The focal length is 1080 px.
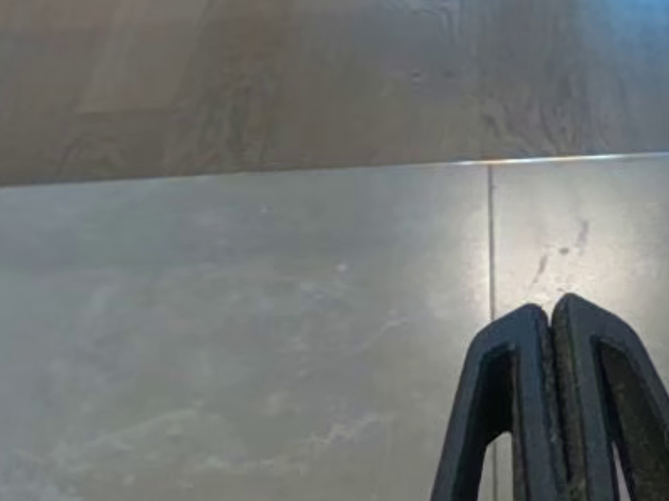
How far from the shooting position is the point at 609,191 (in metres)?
1.064

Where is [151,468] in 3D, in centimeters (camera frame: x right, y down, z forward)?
(-14.8, 18.3, 90.3)

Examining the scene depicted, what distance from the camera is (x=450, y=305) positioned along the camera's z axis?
3.232 feet

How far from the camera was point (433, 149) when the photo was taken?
115.5 cm

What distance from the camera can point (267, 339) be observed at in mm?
990

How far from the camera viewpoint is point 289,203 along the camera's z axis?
1.122 meters

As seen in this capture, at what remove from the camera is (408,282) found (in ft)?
3.332

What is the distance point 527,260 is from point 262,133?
355 millimetres

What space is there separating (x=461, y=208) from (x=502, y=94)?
7.59 inches

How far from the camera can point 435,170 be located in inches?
44.45

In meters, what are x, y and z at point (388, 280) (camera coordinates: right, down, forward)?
(0.055, 0.031, 1.020)

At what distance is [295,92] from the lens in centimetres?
126.4

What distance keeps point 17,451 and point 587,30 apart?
789 mm

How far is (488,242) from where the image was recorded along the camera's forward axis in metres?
1.037

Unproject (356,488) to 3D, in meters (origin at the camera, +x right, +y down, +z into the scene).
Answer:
(0.020, 0.193, 0.855)
